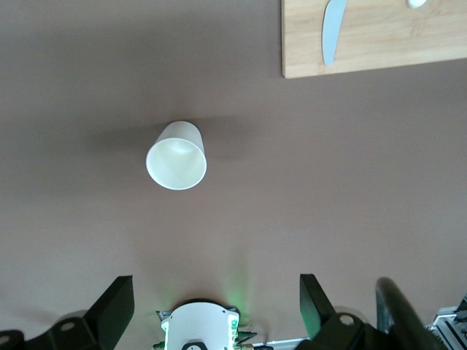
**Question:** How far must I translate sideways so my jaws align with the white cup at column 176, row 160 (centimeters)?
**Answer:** 7cm left

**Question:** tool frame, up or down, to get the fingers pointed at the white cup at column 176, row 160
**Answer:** up

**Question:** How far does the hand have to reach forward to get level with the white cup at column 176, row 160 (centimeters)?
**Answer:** 25cm

